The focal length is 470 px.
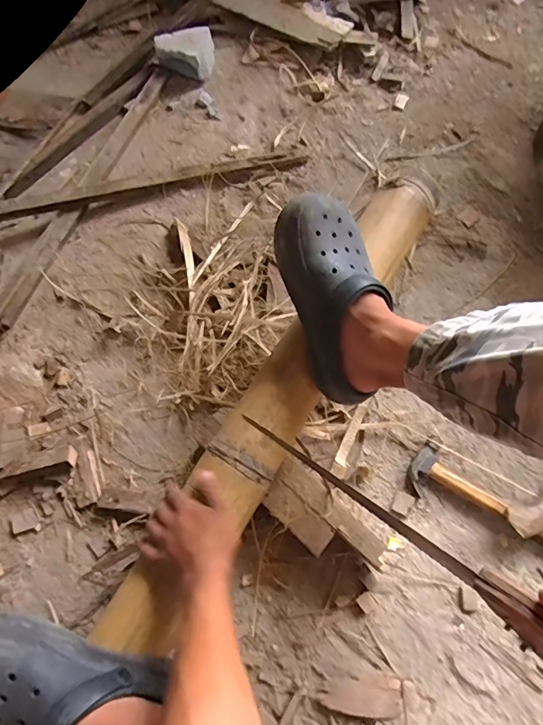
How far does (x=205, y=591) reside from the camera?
0.43 metres

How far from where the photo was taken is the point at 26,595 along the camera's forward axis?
2.227ft

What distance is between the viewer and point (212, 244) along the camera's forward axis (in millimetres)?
919

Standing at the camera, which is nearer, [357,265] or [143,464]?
[357,265]

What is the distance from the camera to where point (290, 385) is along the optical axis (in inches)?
24.43

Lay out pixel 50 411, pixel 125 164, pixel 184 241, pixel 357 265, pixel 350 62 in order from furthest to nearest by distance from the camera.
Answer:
pixel 350 62 → pixel 125 164 → pixel 184 241 → pixel 50 411 → pixel 357 265

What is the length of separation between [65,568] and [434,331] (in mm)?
612

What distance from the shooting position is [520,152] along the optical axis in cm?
100.9

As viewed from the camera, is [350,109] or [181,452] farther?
[350,109]

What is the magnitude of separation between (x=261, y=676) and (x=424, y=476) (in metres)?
0.36

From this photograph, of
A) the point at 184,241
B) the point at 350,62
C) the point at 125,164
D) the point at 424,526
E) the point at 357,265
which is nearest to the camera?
the point at 357,265

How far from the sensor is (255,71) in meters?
1.09

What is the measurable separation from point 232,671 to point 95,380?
57.3cm

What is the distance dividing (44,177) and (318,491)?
33.61 inches

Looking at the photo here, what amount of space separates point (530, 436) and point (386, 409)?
37.9 cm

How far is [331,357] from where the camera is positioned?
59.4 centimetres

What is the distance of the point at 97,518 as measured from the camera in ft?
2.32

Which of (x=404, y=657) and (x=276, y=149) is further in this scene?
(x=276, y=149)

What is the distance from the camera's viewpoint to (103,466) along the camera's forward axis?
0.74 meters

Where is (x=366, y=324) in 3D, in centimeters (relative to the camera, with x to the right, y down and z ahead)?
(11.1, -4.4, 55.0)

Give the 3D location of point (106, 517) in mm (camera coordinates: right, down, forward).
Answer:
(-248, 233, 707)

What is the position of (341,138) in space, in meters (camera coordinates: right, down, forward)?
(0.156, -0.497, 1.042)

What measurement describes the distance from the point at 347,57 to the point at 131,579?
1.18 m
